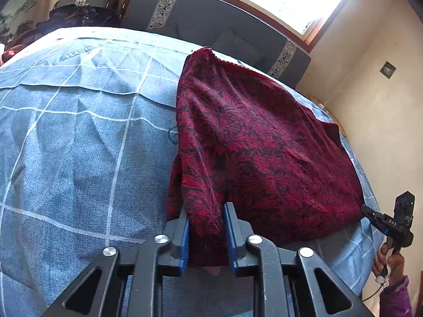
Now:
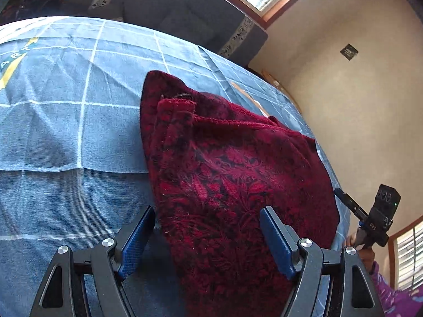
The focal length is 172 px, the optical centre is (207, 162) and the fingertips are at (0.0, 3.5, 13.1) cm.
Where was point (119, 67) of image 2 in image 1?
[170, 62]
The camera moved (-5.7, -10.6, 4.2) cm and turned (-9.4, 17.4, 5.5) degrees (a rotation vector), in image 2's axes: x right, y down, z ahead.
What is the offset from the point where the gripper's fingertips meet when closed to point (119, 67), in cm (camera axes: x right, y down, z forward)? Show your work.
Same point in image 1: (170, 62)
Lens distortion: too large to triangulate
Depth by eye ≈ 18.5 cm
Right of the camera ≈ -12.1 cm
Down from the camera ≈ -13.1 cm
From the fingertips = (right, down, depth) − fingertips = (-12.1, -13.1, 18.5) − (0.0, 3.5, 13.1) = (-12.1, -16.6, 5.4) cm
Between the fingers? no
